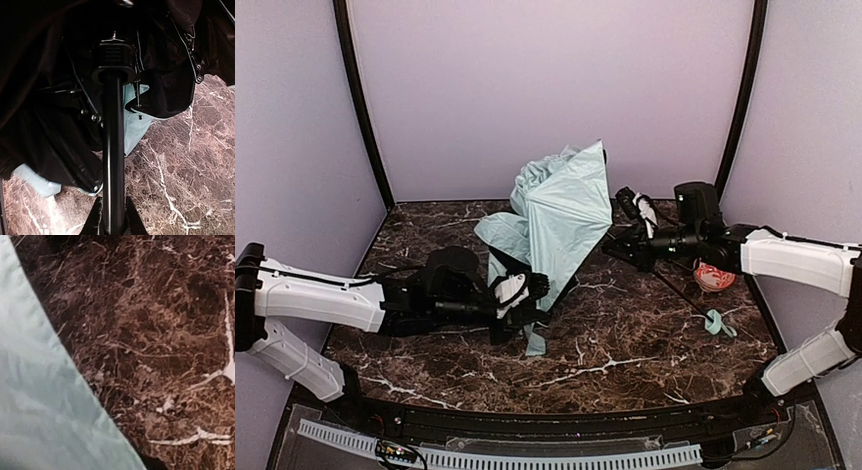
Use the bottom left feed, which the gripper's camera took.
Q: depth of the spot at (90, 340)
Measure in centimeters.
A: 36 centimeters from the camera.
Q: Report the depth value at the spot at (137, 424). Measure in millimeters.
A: 283 millimeters.
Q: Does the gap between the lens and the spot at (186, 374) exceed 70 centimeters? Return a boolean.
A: false
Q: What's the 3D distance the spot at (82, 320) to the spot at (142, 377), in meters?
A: 0.11 meters
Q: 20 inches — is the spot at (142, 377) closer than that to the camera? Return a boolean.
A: true
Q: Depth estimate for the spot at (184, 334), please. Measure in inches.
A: Roughly 13 inches.
